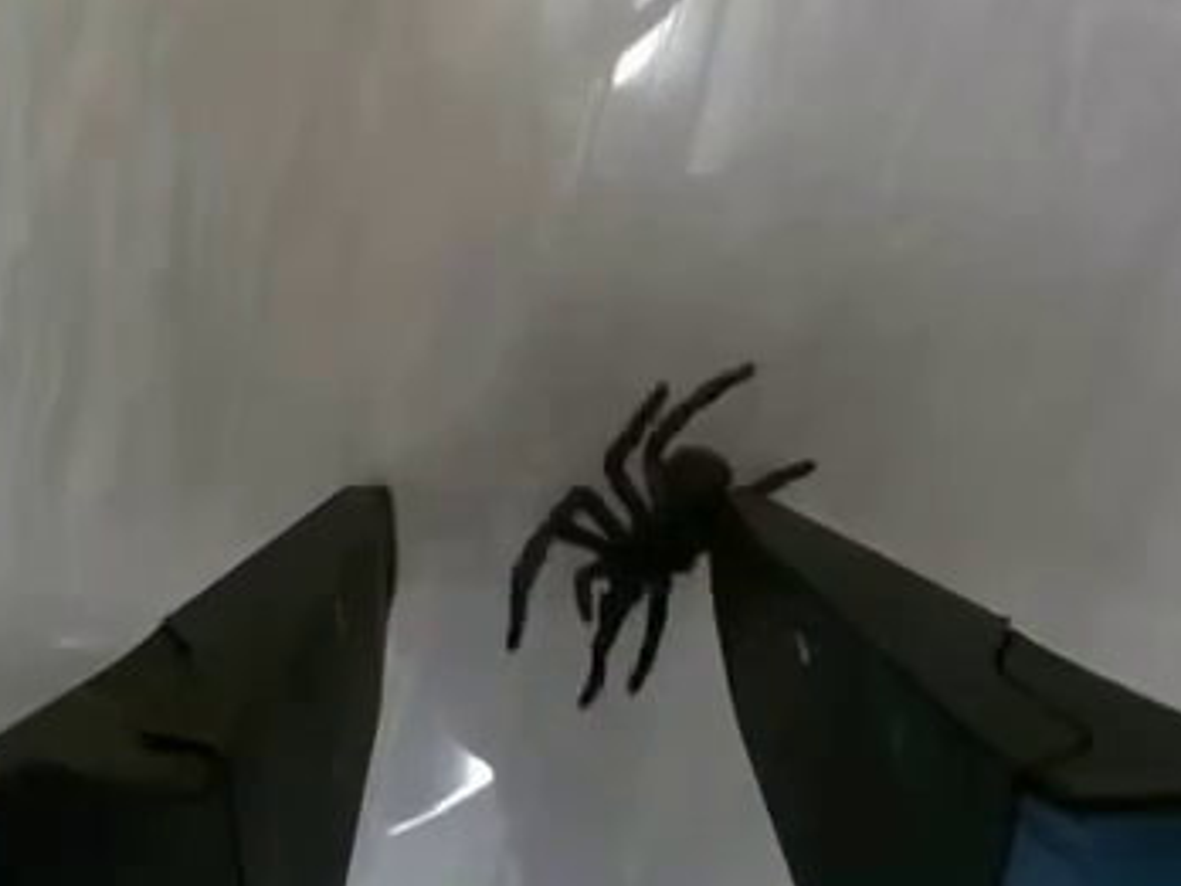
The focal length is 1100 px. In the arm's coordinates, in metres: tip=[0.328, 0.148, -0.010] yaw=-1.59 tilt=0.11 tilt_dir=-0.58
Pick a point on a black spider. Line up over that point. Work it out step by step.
Black spider: at (646, 541)
Spot straight below the gripper: (552, 537)
Offset right in the image ≈ 0.009 m
Offset up in the image ≈ 0.000 m
Image right, in the arm's axes = (cos(yaw), sin(yaw)) = (cos(-1.59), sin(-1.59)) = (-0.019, -1.000)
Image up, in the arm's axes = (-sin(yaw), cos(yaw)) = (1.000, -0.019)
Move = offset right × image right + offset up × image up = 0.009 × (-0.019, -1.000) + 0.000 × (1.000, -0.019) = (0.000, -0.009) m
Target = tip + move = (0.328, 0.148) + (0.000, -0.009) = (0.328, 0.139) m
Distance to move = √(0.000² + (-0.009)²) = 0.009 m
Already lined up (within 0.02 m)? 0.009 < 0.02, so yes
